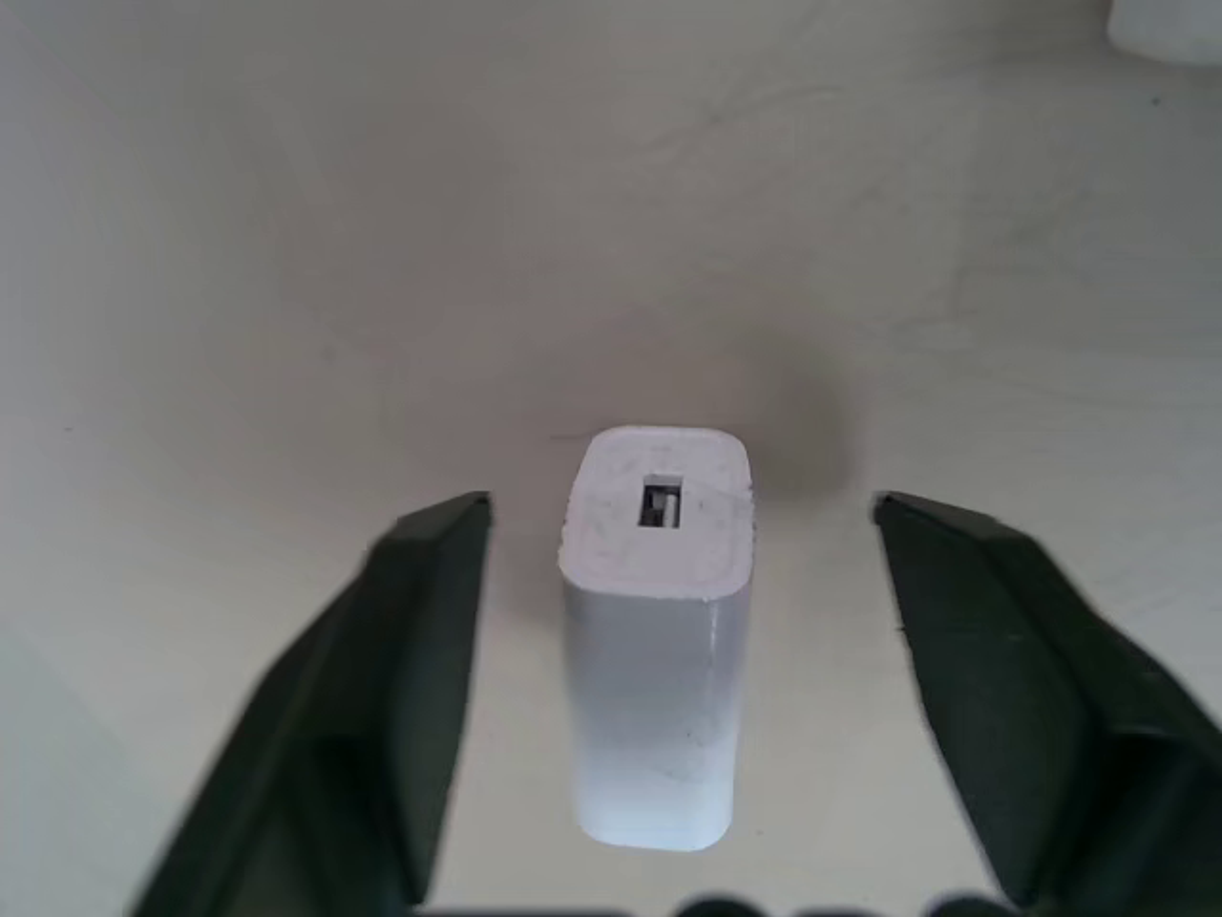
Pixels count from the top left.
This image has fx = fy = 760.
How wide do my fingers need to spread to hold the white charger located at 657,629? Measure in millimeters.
approx. 22mm
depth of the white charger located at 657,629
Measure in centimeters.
approx. 8.9cm
